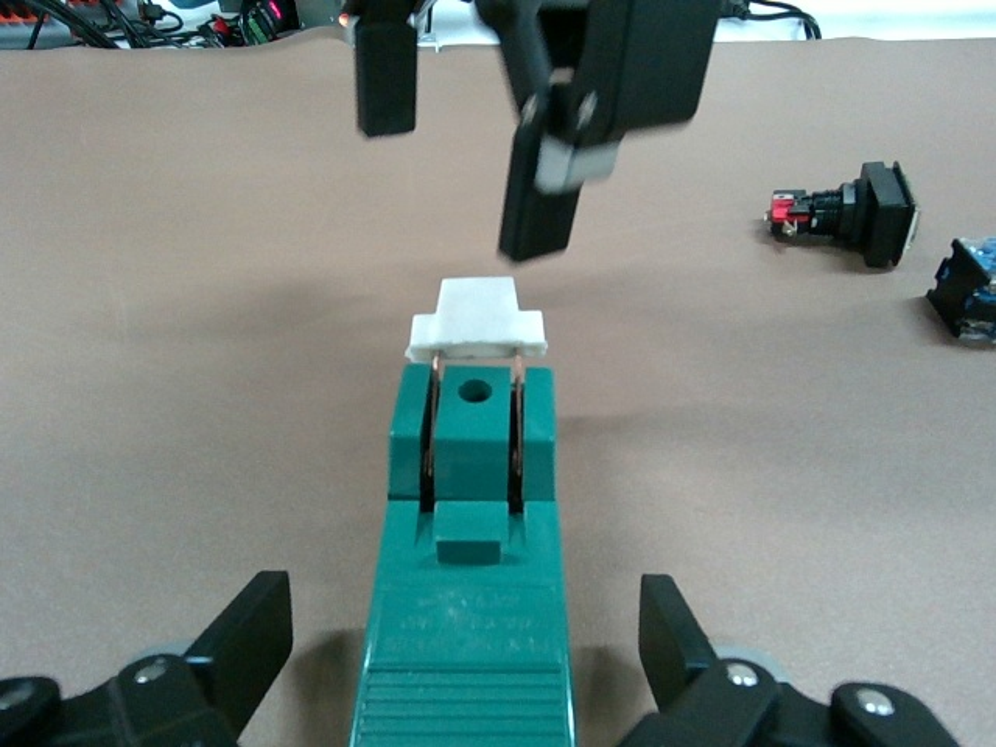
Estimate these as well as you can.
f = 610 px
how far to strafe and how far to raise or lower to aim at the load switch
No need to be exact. 0 centimeters right and 2 centimeters up.
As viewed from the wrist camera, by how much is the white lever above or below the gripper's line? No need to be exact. 8 centimeters up.
